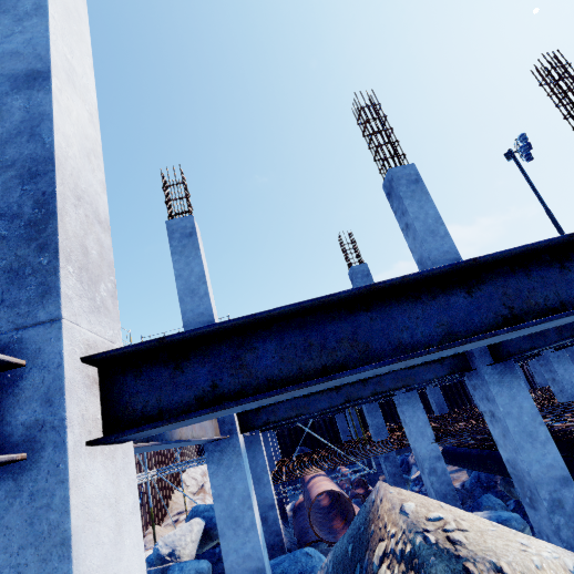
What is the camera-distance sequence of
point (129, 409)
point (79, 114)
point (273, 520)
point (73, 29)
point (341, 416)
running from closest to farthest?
1. point (129, 409)
2. point (79, 114)
3. point (73, 29)
4. point (273, 520)
5. point (341, 416)

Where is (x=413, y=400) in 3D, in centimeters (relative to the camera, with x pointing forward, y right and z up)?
(1090, 388, -352)

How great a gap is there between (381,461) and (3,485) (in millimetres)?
16147

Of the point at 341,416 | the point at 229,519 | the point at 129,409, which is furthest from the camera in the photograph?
the point at 341,416

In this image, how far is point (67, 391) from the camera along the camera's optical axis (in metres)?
1.37

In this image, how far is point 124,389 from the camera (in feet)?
5.35

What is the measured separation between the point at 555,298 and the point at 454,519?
2.05 meters

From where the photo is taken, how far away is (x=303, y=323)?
1.76 metres

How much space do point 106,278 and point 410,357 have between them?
172 cm

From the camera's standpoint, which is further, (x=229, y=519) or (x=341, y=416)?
(x=341, y=416)

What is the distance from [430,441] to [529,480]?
493 centimetres

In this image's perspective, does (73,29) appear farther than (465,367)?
No

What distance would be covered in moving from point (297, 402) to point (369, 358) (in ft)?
16.4

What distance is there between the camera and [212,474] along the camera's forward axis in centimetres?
567

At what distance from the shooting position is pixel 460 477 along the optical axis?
49.9ft

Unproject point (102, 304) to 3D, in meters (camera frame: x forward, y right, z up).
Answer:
(1.91, -1.01, -0.10)

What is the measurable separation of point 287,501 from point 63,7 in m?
20.9

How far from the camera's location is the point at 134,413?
1.59 meters

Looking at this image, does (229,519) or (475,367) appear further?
(475,367)

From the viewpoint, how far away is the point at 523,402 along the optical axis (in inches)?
241

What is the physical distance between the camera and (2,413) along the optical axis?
1.33m

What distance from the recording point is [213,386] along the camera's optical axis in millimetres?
1638

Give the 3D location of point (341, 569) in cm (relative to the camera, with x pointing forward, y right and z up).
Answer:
(344, 54, -280)
